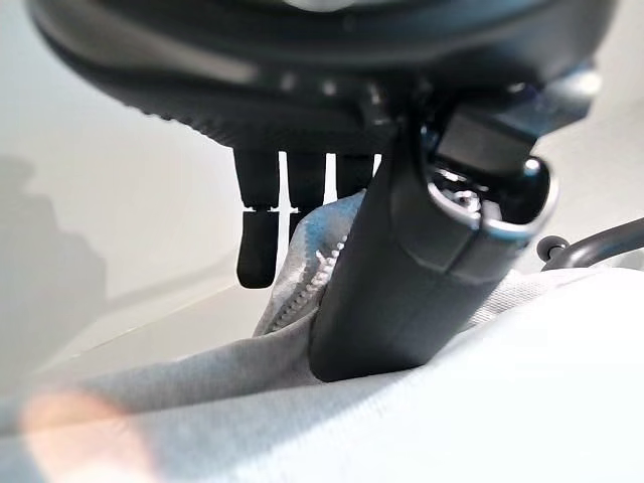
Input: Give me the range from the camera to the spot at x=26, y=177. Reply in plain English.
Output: The distance from the camera to the spot at x=26, y=177 is 0.307 meters.
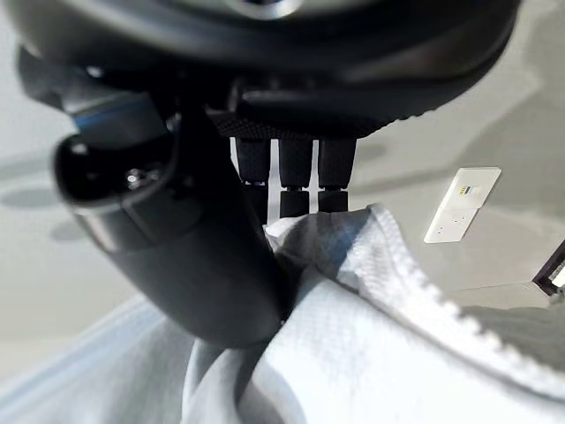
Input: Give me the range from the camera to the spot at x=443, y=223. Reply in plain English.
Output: The distance from the camera to the spot at x=443, y=223 is 0.488 meters.
